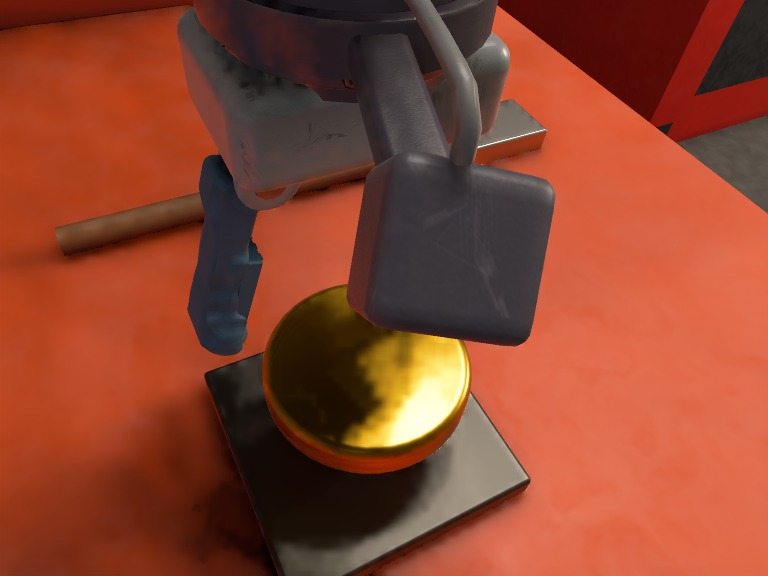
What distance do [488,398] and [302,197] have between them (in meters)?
0.17

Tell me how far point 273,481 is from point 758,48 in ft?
6.95

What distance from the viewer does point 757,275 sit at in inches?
14.43

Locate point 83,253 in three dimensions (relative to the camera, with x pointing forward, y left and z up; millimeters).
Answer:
(333, 167, 19)

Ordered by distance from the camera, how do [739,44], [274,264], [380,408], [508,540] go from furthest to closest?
[739,44], [274,264], [508,540], [380,408]

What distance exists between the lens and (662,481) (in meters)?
0.27

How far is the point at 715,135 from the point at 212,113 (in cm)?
227.6

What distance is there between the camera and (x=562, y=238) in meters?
0.37

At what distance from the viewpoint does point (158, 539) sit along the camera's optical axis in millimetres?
238

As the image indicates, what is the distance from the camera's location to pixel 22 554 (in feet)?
0.76

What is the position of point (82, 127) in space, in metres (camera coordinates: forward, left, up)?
(0.407, 0.205, 0.109)

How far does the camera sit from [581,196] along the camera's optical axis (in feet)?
1.32

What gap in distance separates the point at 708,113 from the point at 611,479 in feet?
6.67

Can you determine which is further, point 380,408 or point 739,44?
point 739,44

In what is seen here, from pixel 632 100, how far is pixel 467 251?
2013mm

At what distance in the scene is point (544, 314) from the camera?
332 mm

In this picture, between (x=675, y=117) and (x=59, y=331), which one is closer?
(x=59, y=331)

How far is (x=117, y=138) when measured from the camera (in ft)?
1.32

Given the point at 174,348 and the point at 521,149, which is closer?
the point at 174,348

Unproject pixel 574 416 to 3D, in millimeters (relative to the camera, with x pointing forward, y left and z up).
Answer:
(291, -93, -63)

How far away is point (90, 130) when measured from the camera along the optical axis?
40.5cm

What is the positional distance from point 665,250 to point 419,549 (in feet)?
0.80

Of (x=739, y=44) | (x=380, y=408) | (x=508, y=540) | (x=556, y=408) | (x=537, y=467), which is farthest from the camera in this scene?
(x=739, y=44)
